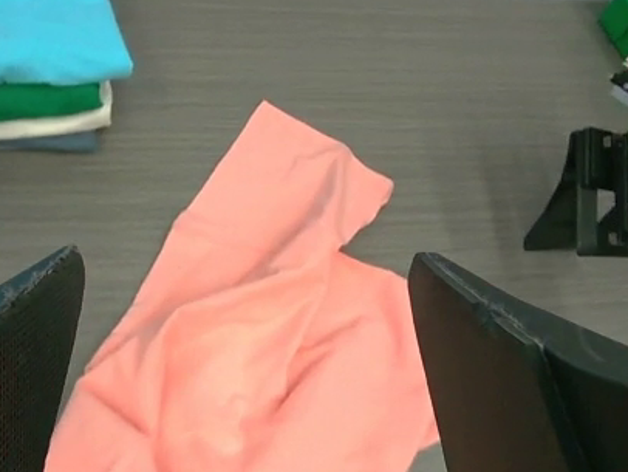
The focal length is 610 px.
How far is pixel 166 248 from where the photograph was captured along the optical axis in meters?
0.56

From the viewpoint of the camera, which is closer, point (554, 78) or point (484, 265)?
point (484, 265)

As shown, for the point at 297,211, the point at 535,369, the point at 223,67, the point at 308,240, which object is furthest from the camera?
the point at 223,67

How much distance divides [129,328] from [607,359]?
489 mm

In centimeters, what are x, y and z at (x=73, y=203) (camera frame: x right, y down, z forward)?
(-22.9, -3.1, 56.1)

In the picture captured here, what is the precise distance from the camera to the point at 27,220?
544mm

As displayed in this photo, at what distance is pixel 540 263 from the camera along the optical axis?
25.06 inches

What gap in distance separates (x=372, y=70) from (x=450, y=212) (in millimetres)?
192

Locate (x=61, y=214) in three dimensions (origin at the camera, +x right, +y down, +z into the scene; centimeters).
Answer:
(-23.8, -2.0, 55.4)

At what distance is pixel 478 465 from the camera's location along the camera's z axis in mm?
113

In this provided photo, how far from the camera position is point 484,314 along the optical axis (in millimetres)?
107

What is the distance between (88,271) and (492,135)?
0.46m

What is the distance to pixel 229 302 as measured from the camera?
21.04 inches

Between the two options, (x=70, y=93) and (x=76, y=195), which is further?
(x=76, y=195)

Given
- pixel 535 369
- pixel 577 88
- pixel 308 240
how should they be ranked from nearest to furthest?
pixel 535 369, pixel 308 240, pixel 577 88

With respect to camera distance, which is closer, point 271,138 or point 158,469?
point 158,469

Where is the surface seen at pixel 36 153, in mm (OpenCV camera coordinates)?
(-273, -80, 572)

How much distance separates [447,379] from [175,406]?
0.42 meters

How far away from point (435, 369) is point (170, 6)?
649 mm

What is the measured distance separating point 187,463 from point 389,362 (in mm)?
193

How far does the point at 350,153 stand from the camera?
64.1 cm

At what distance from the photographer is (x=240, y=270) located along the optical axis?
0.57 meters

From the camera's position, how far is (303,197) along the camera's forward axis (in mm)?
611
